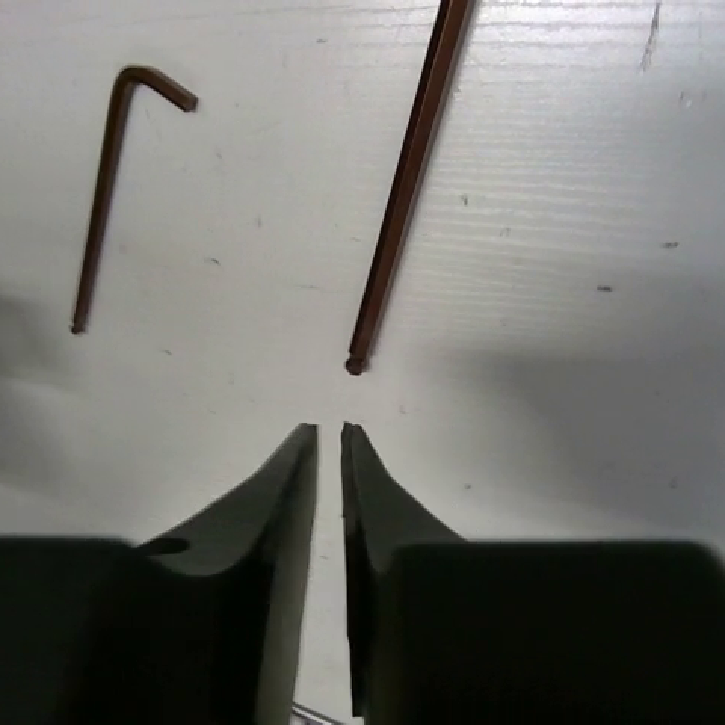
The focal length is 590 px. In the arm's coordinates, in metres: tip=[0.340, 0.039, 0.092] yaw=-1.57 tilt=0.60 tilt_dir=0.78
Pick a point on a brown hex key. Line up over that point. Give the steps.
Brown hex key: at (135, 76)
Where the gripper would land: (437, 323)
Gap right in the picture ≈ -0.123 m
Gap up in the picture ≈ 0.081 m
Picture right, in the arm's axes = (cos(yaw), sin(yaw)) = (cos(-1.57), sin(-1.57)) = (0.001, -1.000)
Picture up, in the arm's axes = (-sin(yaw), cos(yaw)) = (1.000, 0.001)
Move = gap right × picture right + gap up × picture up = -0.123 × (0.001, -1.000) + 0.081 × (1.000, 0.001) = (0.081, 0.123) m
Goal = tip + move = (0.340, 0.039) + (0.081, 0.123) = (0.421, 0.162) m
Distance to move = √(0.081² + 0.123²) = 0.147 m
Lined up before moving (within 0.02 m)? 0.147 ≥ 0.02, so no
